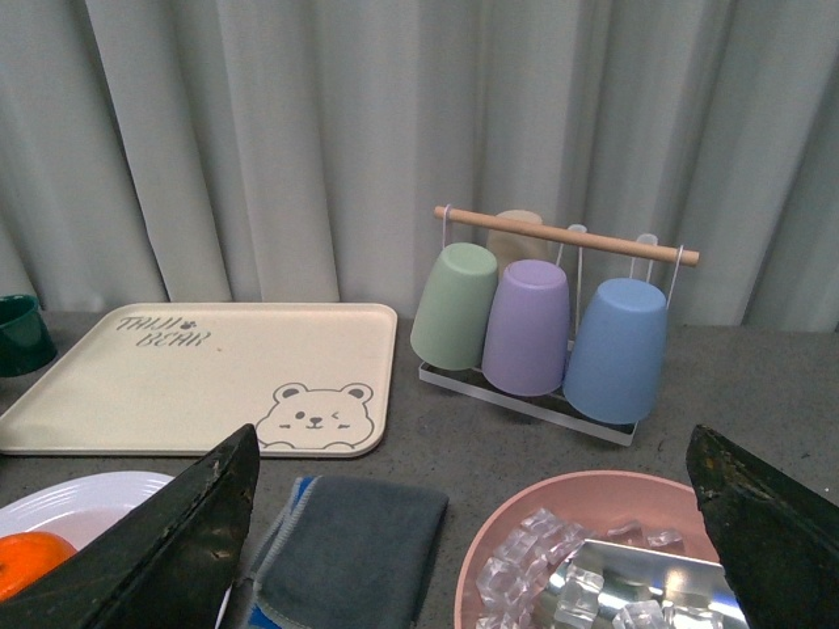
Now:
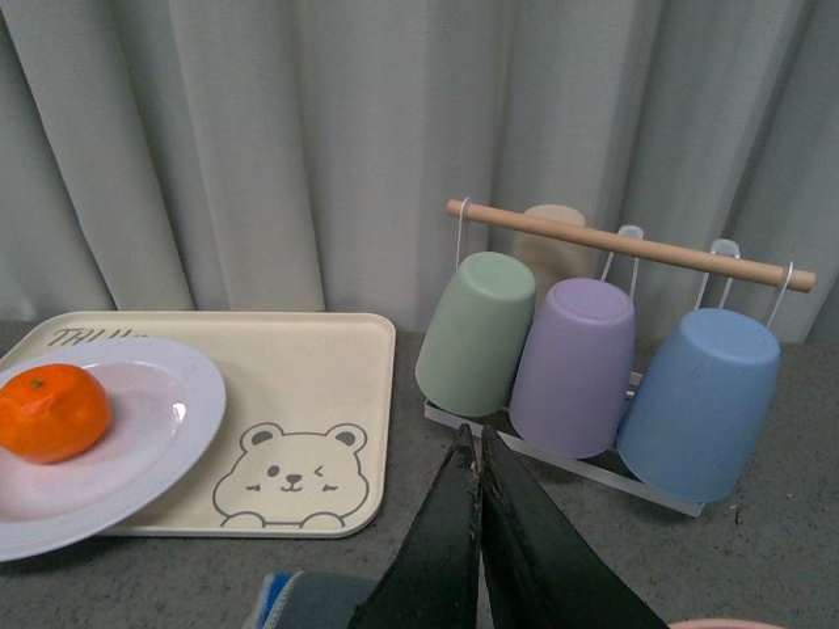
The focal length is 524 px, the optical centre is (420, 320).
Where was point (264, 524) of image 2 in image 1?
[293, 449]
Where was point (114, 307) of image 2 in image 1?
[168, 299]
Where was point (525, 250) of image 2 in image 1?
[496, 245]
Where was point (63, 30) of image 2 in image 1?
[147, 83]
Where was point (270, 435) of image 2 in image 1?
[297, 391]
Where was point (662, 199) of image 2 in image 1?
[613, 206]
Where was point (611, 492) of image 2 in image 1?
[563, 430]
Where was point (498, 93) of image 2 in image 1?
[476, 124]
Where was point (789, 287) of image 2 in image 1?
[682, 263]
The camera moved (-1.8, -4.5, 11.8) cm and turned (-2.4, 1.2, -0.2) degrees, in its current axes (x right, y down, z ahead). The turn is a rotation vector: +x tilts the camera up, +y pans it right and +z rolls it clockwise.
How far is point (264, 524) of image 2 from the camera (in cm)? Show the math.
Match in image 1: (293, 449)
Lens distortion: small
With the camera's turn undone = (293, 449) rotated by (2.4, -1.2, 0.2) degrees = (282, 426)
Parallax in y = 426 - 524 = -98 px
Pixels from centre = 426 - 320 = 106 px
Depth = (focal length * move down - pixels from centre * move ahead) / parallax = (524 * (-4.5) - 106 * 11.8) / (-98) = (-2358 - 1250.8) / (-98) = -3608.8 / (-98) = 36.8 cm
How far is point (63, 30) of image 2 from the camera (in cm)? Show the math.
Match in image 1: (147, 83)
Lens distortion: small
With the camera's turn undone = (147, 83) rotated by (2.4, -1.2, 0.2) degrees = (128, 52)
Parallax in x = 128 - 63 = 65 px
Pixels from centre = 128 - 420 = -292 px
Depth = (focal length * move right - pixels from centre * move ahead) / parallax = (524 * (-1.8) - (-292) * 11.8) / 65 = (-943.2 - (-3445.6)) / 65 = 2502.4 / 65 = 38.5 cm
